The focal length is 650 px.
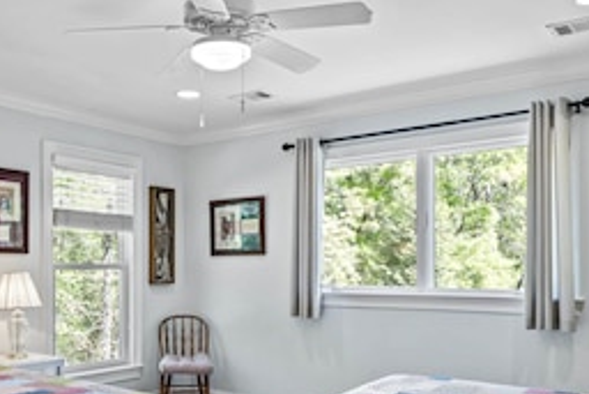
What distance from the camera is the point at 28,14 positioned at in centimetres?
321

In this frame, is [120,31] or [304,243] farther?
[304,243]

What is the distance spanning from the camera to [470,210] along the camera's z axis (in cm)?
459

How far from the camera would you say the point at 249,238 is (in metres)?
5.54

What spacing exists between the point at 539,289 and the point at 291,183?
2.09 m

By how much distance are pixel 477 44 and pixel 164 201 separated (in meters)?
3.01

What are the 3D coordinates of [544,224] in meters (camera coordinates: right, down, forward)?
(1.48, 0.19, 4.09)

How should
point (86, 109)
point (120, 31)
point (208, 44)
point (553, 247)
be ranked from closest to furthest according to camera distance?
point (208, 44) → point (120, 31) → point (553, 247) → point (86, 109)

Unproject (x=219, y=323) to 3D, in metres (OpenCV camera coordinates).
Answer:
(-0.67, 1.14, 5.68)

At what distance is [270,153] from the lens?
552 centimetres

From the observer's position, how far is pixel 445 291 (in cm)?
458

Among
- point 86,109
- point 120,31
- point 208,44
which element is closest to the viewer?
point 208,44

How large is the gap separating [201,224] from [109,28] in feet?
8.98

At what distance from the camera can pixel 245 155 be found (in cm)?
568

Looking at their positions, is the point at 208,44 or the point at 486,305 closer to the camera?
the point at 208,44

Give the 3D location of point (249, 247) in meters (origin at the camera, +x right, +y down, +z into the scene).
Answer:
(-0.39, 0.45, 5.53)

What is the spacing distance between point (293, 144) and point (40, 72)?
2.03m

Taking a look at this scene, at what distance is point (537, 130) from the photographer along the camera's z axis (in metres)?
4.22

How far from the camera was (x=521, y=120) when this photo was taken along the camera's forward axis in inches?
173

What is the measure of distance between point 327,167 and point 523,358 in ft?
6.62

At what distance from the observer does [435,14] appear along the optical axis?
3.41 meters

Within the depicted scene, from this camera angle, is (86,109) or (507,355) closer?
(507,355)

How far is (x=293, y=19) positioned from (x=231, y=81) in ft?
5.86
